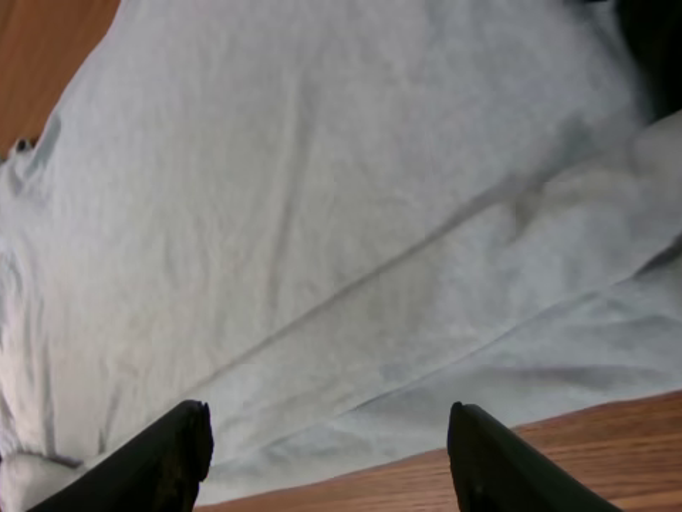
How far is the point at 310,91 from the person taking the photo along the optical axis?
232 millimetres

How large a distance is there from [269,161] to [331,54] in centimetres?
6.4

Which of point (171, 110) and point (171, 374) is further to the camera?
point (171, 374)

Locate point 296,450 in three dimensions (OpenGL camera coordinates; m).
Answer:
(-0.025, -0.110, -0.260)

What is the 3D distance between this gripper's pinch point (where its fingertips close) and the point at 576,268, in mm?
99

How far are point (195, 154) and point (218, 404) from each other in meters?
0.160

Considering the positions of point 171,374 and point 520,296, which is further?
point 171,374

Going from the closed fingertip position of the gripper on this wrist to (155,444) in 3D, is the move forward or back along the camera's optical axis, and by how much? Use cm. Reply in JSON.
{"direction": "back", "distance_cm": 2.5}

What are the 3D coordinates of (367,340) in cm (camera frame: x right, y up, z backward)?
(1.3, -4.1, -22.7)

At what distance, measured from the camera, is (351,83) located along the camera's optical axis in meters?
0.218

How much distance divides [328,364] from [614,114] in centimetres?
16.7

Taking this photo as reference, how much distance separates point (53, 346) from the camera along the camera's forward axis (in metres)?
0.422

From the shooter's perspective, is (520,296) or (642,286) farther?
(520,296)

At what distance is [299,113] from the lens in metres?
0.237

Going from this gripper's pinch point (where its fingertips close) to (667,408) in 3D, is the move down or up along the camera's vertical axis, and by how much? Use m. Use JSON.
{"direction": "down", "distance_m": 0.019}

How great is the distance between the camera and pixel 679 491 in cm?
16.4

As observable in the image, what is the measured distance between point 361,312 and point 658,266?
126 millimetres

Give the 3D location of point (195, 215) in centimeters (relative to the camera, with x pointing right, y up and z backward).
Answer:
(-9.3, 2.6, -29.1)

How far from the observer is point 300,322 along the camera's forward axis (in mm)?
251

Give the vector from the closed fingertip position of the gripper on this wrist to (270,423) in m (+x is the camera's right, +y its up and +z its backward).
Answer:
(-0.039, -0.063, -0.174)

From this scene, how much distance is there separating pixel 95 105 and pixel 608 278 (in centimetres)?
35.3

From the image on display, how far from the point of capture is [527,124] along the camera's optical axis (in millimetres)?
178

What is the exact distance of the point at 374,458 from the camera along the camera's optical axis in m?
0.232

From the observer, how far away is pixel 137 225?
0.326 metres

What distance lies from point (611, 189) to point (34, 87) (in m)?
0.454

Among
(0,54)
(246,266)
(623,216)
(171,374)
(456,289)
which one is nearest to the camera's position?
(623,216)

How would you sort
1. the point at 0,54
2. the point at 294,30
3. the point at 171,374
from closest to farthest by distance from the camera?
the point at 294,30 < the point at 171,374 < the point at 0,54
